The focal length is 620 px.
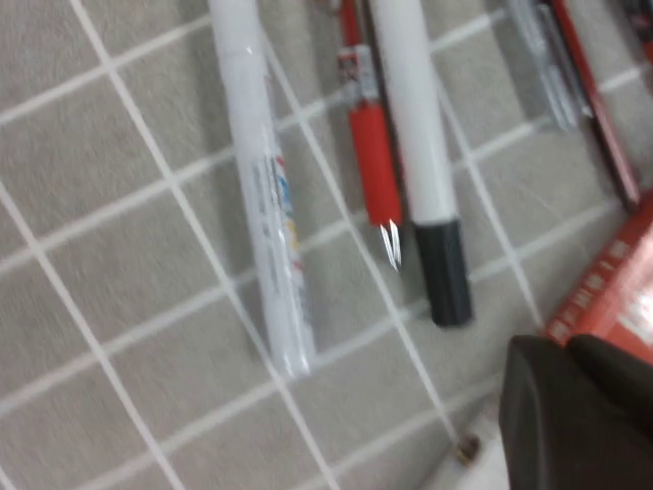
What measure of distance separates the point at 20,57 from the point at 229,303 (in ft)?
0.33

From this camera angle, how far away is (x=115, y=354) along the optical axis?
20.9 centimetres

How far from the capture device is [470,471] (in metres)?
0.22

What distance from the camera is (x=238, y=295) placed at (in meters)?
0.21

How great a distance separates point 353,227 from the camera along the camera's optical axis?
21.5 centimetres

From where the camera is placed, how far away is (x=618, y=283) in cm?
20.7

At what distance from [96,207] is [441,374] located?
5.23 inches

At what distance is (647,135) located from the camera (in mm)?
224

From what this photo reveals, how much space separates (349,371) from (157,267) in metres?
0.08

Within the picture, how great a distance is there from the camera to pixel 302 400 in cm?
22.0

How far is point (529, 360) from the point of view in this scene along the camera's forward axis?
0.10 meters

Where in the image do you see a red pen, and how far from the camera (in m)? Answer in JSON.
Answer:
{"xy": [370, 143], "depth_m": 0.203}

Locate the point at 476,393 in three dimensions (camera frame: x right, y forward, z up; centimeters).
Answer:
(5.8, 22.9, -5.1)

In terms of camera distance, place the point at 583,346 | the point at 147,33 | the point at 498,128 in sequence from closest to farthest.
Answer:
the point at 583,346 → the point at 147,33 → the point at 498,128

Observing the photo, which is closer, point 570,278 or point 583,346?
point 583,346

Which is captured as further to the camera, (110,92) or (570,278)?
(570,278)

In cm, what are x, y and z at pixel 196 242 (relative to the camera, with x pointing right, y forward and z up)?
(-4.2, 20.8, 0.4)
